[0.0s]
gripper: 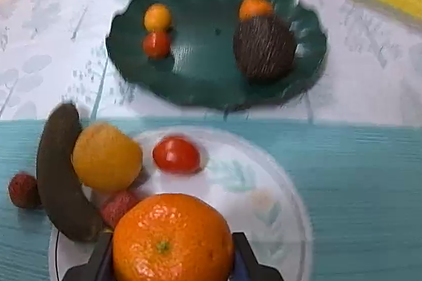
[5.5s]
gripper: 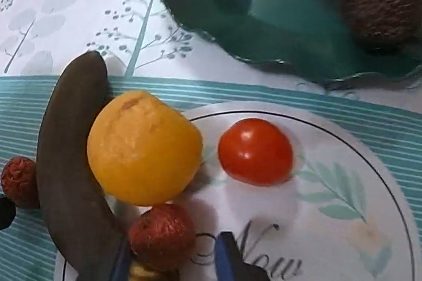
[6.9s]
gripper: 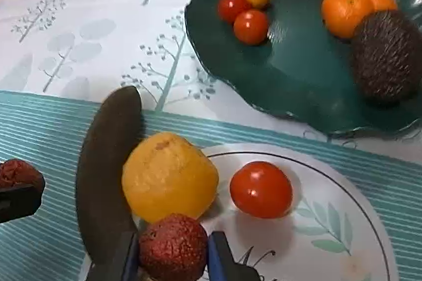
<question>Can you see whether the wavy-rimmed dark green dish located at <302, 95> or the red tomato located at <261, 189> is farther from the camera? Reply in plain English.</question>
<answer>Ranking the wavy-rimmed dark green dish located at <302, 95> and the red tomato located at <261, 189> by depth, the farther comes out as the wavy-rimmed dark green dish.</answer>
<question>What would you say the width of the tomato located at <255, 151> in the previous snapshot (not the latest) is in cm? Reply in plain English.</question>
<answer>For the tomato located at <255, 151> in the previous snapshot (not the latest), the width is 3.6 cm.</answer>
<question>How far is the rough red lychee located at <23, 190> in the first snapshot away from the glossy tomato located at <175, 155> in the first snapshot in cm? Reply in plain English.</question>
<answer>The direct distance between the rough red lychee located at <23, 190> in the first snapshot and the glossy tomato located at <175, 155> in the first snapshot works out to 13.0 cm.</answer>
